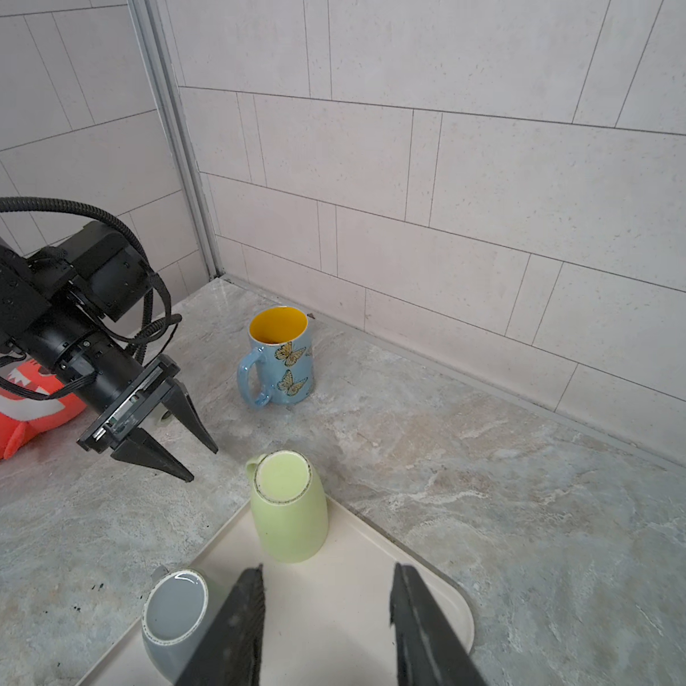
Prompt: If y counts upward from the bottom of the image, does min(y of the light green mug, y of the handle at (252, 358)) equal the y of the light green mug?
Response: Yes

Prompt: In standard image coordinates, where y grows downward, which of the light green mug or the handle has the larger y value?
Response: The light green mug

